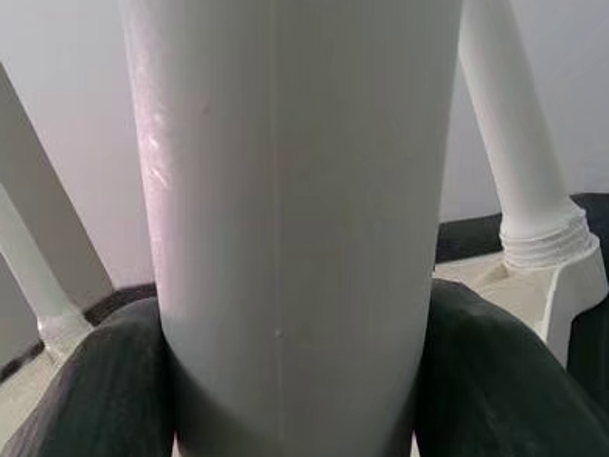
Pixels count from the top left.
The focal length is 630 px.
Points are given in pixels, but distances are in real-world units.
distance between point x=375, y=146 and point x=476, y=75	13.3 in
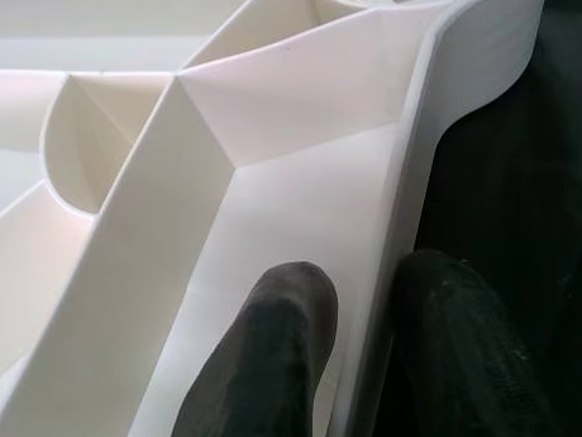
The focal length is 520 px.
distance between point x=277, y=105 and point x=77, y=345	3.2 in
